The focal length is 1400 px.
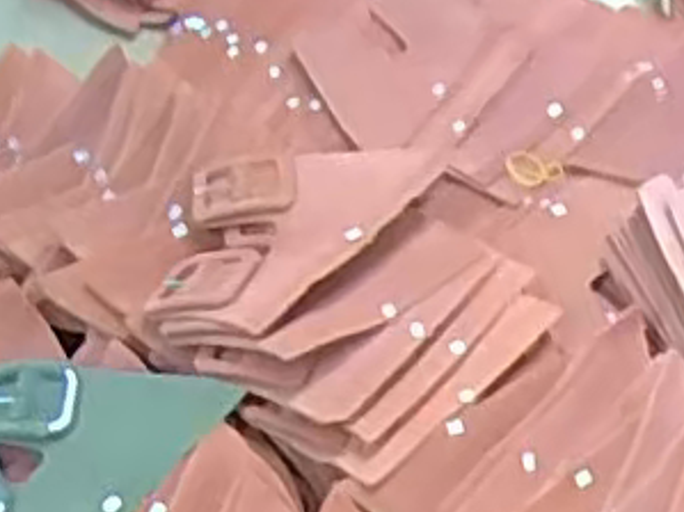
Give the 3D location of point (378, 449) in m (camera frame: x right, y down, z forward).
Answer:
(0.016, 0.086, 0.627)

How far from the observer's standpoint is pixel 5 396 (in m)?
0.621

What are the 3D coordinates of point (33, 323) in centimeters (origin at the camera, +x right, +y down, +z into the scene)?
(-14.7, 3.2, 65.6)

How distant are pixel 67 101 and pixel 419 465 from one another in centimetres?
29.3

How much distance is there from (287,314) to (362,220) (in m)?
0.067

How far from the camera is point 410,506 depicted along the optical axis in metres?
0.619

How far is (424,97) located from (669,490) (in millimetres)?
305

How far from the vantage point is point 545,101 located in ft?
2.788

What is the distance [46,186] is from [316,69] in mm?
219

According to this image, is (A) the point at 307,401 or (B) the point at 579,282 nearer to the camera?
(A) the point at 307,401

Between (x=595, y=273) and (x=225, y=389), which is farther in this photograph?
(x=595, y=273)

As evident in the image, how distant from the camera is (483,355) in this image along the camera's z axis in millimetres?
679

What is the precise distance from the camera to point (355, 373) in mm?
637

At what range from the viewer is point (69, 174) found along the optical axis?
714mm

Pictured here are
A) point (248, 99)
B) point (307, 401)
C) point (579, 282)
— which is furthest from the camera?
point (248, 99)

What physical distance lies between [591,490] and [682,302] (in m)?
0.147

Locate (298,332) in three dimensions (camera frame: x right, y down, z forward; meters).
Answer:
(-0.020, 0.034, 0.626)

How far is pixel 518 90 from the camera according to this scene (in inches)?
33.49

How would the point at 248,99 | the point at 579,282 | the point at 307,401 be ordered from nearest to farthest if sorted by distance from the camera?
the point at 307,401 < the point at 579,282 < the point at 248,99

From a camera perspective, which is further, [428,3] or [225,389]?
[428,3]

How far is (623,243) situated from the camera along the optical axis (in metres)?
0.761

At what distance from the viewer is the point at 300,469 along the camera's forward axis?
0.626 meters

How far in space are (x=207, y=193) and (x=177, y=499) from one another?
0.555 feet
